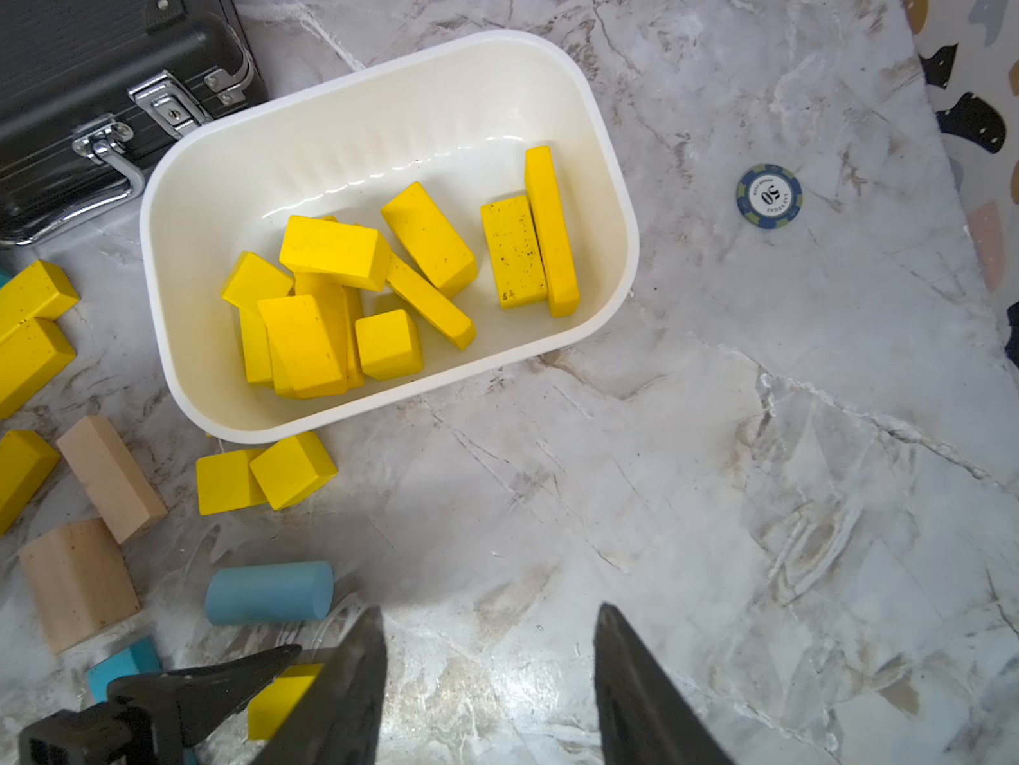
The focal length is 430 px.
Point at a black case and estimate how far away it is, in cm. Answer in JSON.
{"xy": [17, 87], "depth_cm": 24.2}
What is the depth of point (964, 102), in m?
0.309
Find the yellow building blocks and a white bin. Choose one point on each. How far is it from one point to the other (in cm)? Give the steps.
Yellow building blocks: at (338, 249), depth: about 22.6 cm
White bin: at (392, 119), depth: about 25.7 cm
Gap in the image plane: about 8.4 cm
Depth gap = 25.7 - 22.6 = 3.1 cm
Total distance = sqrt(gap in the image plane^2 + depth gap^2) = sqrt(8.4^2 + 3.1^2) = 9.0 cm
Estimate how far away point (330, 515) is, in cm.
26.7
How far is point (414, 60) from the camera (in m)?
0.230
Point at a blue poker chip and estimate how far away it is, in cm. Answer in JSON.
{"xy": [769, 195], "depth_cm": 27.6}
